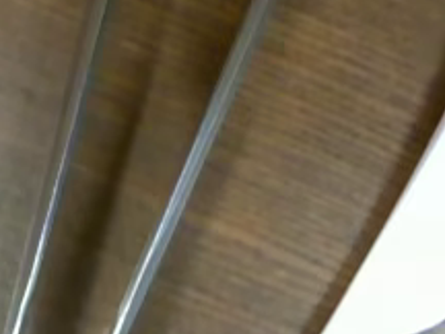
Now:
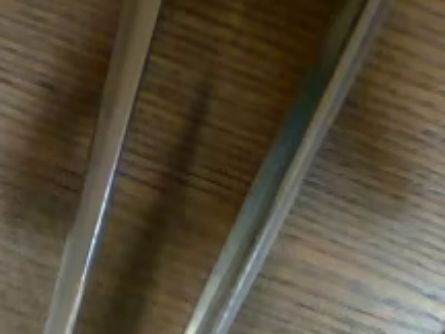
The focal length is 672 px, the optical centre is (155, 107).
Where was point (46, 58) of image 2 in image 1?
[26, 73]
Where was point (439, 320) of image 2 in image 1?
[323, 281]
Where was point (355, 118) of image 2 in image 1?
[251, 120]
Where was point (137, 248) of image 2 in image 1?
[91, 219]
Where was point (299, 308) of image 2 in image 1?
[215, 270]
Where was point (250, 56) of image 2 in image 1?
[172, 72]
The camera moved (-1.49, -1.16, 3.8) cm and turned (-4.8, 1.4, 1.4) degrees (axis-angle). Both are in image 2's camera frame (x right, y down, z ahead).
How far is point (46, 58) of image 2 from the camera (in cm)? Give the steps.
In image 1: (26, 73)
Lens distortion: small
With the camera's turn undone = (26, 73) rotated by (4.8, -1.4, -1.4) degrees = (6, 19)
Disparity in x = 6 - 46 = -40 px
Pixels from centre = 6 - 155 = -149 px
Depth = (focal length * move right - pixels from centre * move ahead) / disparity = (672 * (-1.49) - (-149) * 3.8) / (-40) = (-1001.28 - (-566.2)) / (-40) = -435.08 / (-40) = 10.9 cm
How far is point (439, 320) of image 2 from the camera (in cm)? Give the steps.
In image 1: (323, 281)
Lens distortion: small
With the camera's turn undone = (323, 281) rotated by (4.8, -1.4, -1.4) degrees = (306, 217)
Disparity in x = 306 - 439 = -133 px
Pixels from centre = 306 - 155 = 151 px
Depth = (focal length * move right - pixels from centre * move ahead) / disparity = (672 * (-1.49) - 151 * 3.8) / (-133) = (-1001.28 - 573.8) / (-133) = -1575.08 / (-133) = 11.8 cm
